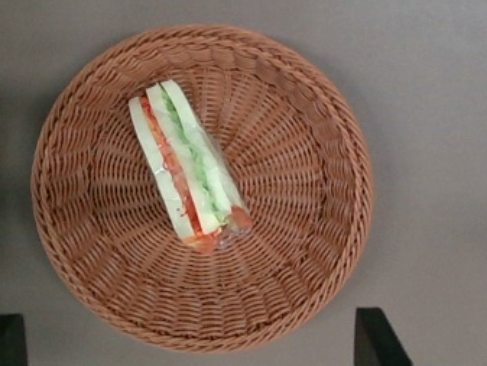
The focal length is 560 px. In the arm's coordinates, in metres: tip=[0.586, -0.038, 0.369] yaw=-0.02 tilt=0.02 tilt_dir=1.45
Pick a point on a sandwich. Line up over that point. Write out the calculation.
Sandwich: pixel (187, 159)
Where the gripper would land: (252, 132)
Error right in the image ≈ -0.050 m
Error up in the image ≈ -0.010 m
Image right, in the arm's axes = (cos(yaw), sin(yaw)) = (cos(-0.02), sin(-0.02)) = (1.000, -0.020)
Image up, in the arm's axes = (-sin(yaw), cos(yaw)) = (0.020, 1.000)
Move = error right × image right + error up × image up = -0.050 × (1.000, -0.020) + (-0.010) × (0.020, 1.000) = (-0.050, -0.009) m
Goal = tip + move = (0.586, -0.038) + (-0.050, -0.009) = (0.536, -0.047) m
Distance to move = √((-0.050)² + (-0.009)²) = 0.051 m
Already lined up (within 0.02 m)? 0.051 ≥ 0.02, so no
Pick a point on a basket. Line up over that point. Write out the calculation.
Basket: pixel (294, 209)
Where the gripper would land: (252, 132)
Error right in the image ≈ 0.038 m
Error up in the image ≈ -0.075 m
Image right, in the arm's axes = (cos(yaw), sin(yaw)) = (cos(-0.02), sin(-0.02)) = (1.000, -0.020)
Image up, in the arm's axes = (-sin(yaw), cos(yaw)) = (0.020, 1.000)
Move = error right × image right + error up × image up = 0.038 × (1.000, -0.020) + (-0.075) × (0.020, 1.000) = (0.036, -0.076) m
Goal = tip + move = (0.586, -0.038) + (0.036, -0.076) = (0.622, -0.114) m
Distance to move = √(0.036² + (-0.076)²) = 0.084 m
Already lined up (within 0.02 m)? 0.084 ≥ 0.02, so no
